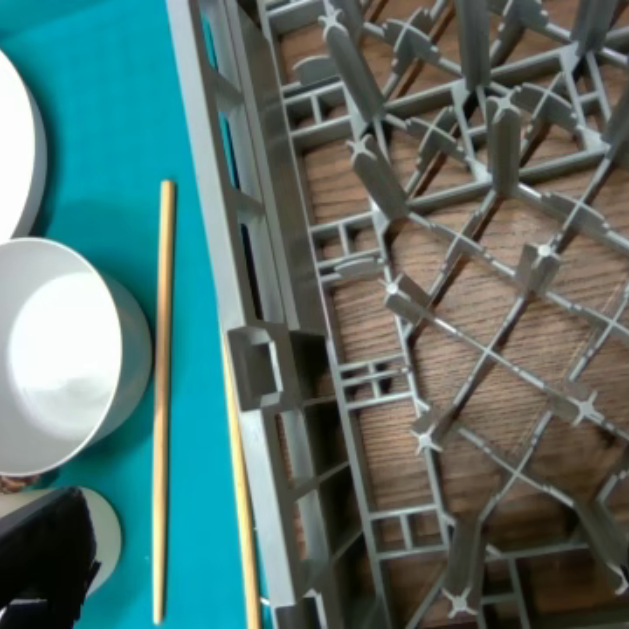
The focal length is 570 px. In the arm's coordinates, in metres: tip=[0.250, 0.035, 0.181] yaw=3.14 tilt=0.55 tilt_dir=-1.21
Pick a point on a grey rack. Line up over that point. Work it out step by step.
Grey rack: pixel (241, 145)
Spot straight below the gripper: (439, 418)
Error right in the image ≈ -0.084 m
Error up in the image ≈ 0.123 m
Image right, in the arm's axes = (cos(yaw), sin(yaw)) = (cos(3.14), sin(3.14)) = (-1.000, 0.002)
Image up, in the arm's axes = (-sin(yaw), cos(yaw)) = (-0.002, -1.000)
Move = error right · image right + error up · image up = -0.084 · (-1.000, 0.002) + 0.123 · (-0.002, -1.000) = (0.084, -0.123) m
Target = tip + move = (0.250, 0.035) + (0.084, -0.123) = (0.334, -0.088) m
Length of the move = √(0.084² + (-0.123)²) = 0.149 m
Lined up before the move (within 0.02 m)? 0.149 ≥ 0.02, so no
